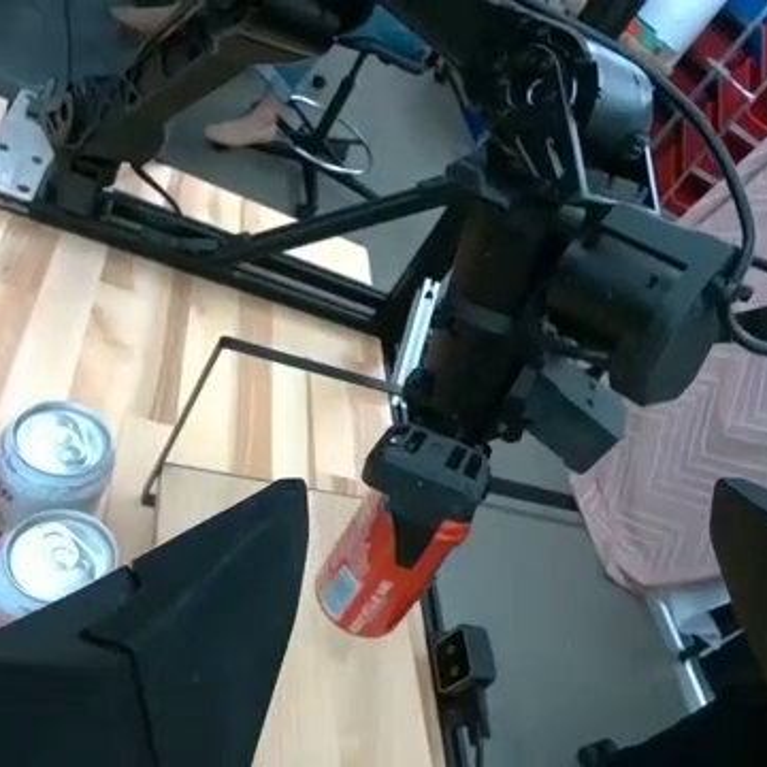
How far should the hand move laterally to line up with the silver Diet Coke can at [50, 469]?

23.9 cm to the left, more or less.

How far away along the pointing direction is the silver Diet Coke can at [50, 469] from the gripper fingertips?

Roughly 25.5 cm.

